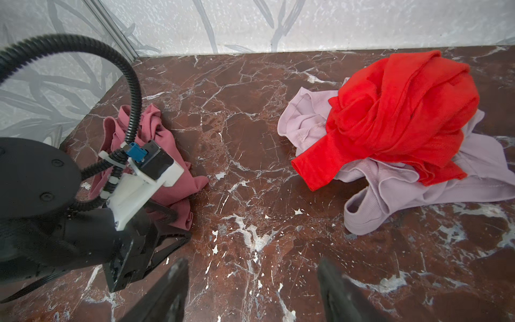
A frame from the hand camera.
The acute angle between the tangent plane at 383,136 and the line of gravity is 46°.
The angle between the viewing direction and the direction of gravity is 33°.
